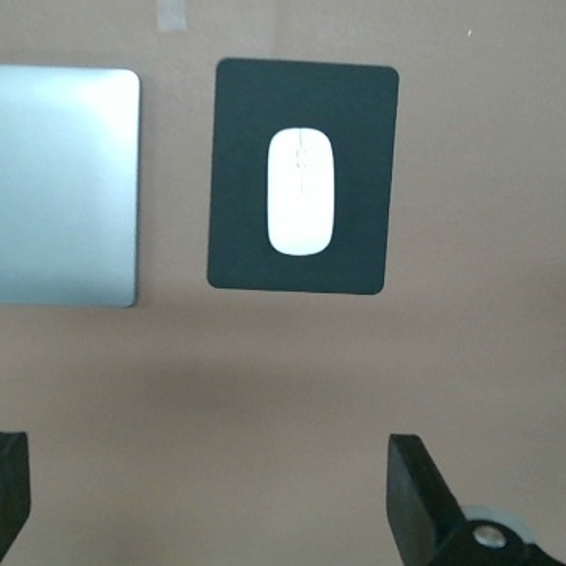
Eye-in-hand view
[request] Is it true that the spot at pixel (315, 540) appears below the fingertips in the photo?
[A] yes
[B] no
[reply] [A]
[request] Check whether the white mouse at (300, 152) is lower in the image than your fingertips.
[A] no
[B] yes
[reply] [A]
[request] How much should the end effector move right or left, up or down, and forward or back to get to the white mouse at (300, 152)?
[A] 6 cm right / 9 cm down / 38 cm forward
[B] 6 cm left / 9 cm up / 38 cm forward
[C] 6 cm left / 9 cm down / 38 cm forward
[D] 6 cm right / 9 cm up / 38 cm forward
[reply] [D]
